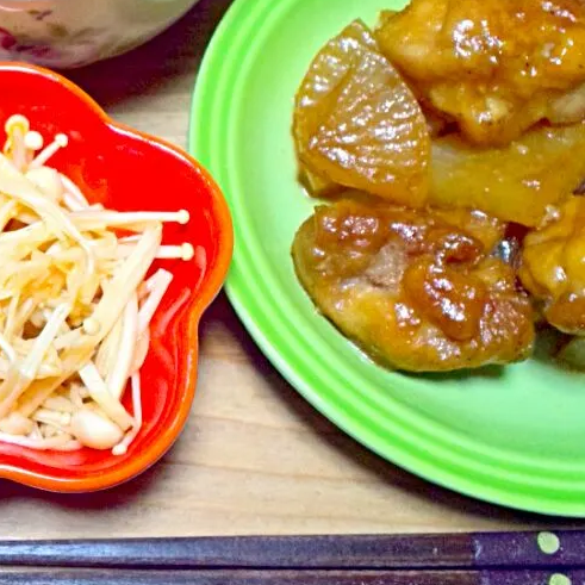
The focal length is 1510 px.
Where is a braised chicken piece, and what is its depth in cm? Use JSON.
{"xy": [416, 285], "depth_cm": 34.8}
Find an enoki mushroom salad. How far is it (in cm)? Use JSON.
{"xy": [2, 300], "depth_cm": 33.2}
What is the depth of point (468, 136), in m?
0.359
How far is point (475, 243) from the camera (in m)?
0.354
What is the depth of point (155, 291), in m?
0.343
